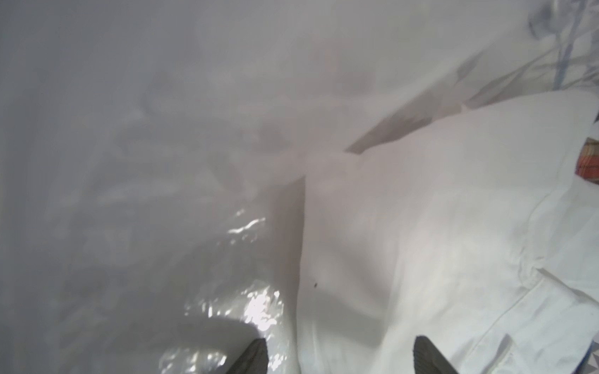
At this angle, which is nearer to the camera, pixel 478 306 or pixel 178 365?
pixel 178 365

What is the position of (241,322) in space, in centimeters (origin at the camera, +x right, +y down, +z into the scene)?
(-2.1, 4.6, 8.5)

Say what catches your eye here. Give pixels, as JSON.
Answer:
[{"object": "shirt", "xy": [445, 238]}]

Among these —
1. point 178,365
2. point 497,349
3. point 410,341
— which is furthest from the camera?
point 497,349

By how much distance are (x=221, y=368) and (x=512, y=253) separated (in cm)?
16.7

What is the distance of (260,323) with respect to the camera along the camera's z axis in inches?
3.51

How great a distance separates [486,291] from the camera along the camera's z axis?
13.3cm

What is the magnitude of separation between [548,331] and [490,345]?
0.07m

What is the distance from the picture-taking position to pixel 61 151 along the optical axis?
5.4 centimetres

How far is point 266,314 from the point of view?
9.1cm

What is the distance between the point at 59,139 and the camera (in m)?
0.05

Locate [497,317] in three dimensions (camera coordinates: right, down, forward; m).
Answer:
(0.129, 0.080, 0.143)

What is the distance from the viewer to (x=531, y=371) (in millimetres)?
167

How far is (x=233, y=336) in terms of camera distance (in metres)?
0.08

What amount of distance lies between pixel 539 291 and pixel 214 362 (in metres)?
0.21

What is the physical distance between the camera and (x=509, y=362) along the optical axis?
152 mm

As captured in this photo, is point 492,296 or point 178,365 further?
point 492,296

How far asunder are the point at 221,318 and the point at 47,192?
55mm
